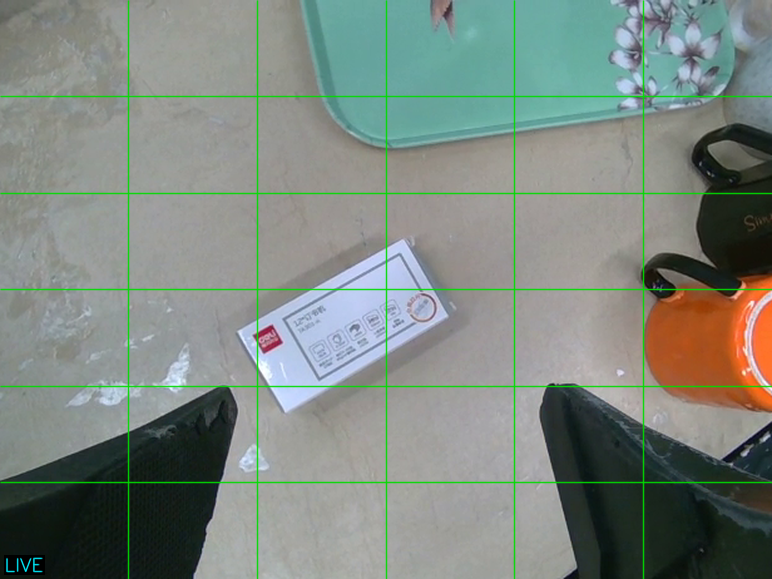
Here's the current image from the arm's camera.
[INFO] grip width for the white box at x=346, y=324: 5.4 centimeters
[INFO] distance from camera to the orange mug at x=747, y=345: 30.5 centimeters
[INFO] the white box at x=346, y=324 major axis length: 11.0 centimeters
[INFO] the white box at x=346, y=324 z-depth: 31.1 centimeters
